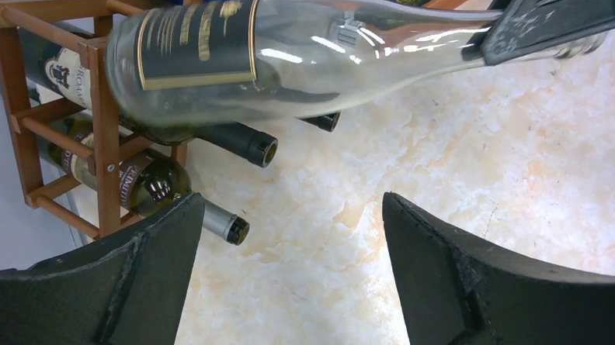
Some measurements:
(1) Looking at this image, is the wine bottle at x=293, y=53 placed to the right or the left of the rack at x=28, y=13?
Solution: Right
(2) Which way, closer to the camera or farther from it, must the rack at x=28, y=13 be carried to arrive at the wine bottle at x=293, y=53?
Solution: Closer
